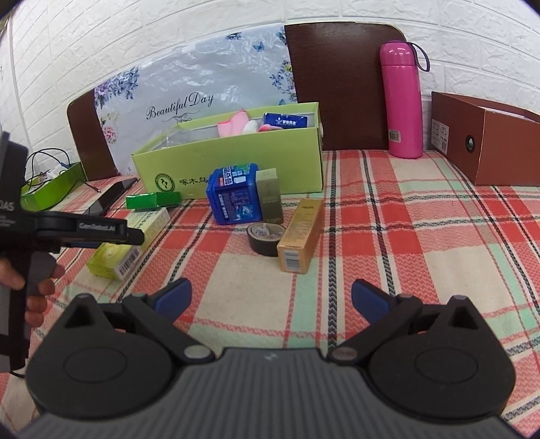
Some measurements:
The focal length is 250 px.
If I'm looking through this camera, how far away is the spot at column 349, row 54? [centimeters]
34.9
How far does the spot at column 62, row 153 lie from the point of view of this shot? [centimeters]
60.2
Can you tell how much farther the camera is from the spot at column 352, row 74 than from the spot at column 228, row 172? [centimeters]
7.3
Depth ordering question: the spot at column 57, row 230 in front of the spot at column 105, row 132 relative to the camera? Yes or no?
Yes
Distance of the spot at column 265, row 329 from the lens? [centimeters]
17.9
